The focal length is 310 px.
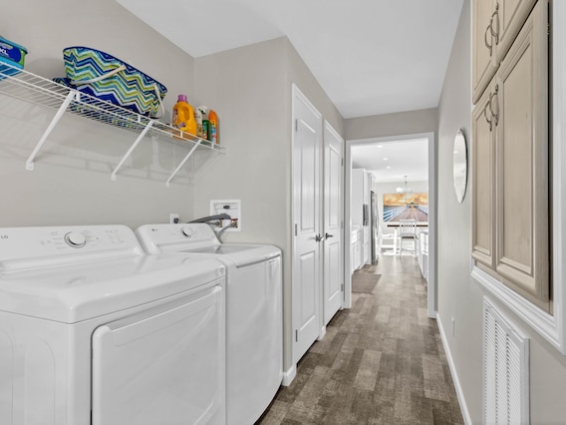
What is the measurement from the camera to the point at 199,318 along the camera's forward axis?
1.20m

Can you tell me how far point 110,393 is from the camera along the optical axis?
86 cm

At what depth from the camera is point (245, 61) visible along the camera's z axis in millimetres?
2225

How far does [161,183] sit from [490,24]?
6.23 feet

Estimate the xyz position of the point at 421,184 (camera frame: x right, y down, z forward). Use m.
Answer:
(5.13, -1.06, 11.55)

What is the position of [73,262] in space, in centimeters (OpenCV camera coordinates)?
(-86, 21, 129)

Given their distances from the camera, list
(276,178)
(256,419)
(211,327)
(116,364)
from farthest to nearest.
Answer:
(276,178)
(256,419)
(211,327)
(116,364)

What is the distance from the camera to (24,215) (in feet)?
4.44

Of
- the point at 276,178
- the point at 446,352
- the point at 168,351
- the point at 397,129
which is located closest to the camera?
the point at 168,351

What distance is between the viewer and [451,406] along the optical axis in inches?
73.9

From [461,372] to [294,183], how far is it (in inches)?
61.5

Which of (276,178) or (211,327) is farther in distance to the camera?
(276,178)

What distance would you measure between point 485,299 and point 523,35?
37.9 inches

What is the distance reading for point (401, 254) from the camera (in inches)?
344

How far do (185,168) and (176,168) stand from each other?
10 cm

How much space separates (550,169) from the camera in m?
0.72

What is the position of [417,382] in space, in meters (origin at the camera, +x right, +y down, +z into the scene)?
(0.93, 1.17, 2.15)

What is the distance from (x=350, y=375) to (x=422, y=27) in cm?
244

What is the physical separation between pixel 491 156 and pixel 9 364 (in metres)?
1.68

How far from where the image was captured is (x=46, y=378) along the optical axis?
2.65 ft

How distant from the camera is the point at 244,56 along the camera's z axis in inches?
87.8

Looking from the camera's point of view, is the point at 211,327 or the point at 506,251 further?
the point at 211,327

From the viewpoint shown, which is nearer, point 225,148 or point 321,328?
point 225,148
